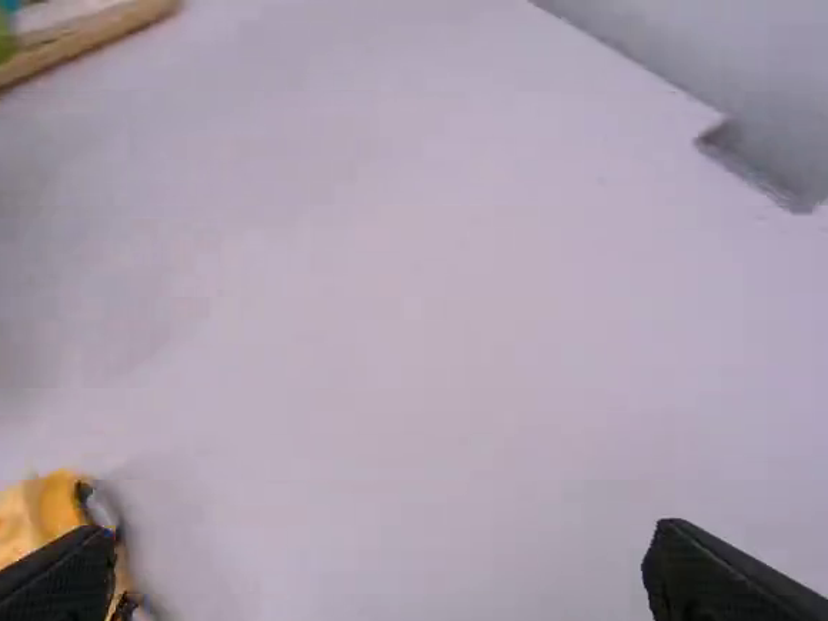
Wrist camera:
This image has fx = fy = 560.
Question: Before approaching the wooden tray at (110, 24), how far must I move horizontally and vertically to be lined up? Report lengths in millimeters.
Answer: left: 194, up: 108

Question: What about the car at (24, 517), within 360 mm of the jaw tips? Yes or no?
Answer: Yes

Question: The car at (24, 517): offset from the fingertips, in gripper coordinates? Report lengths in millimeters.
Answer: left: 120, down: 59, forward: 71

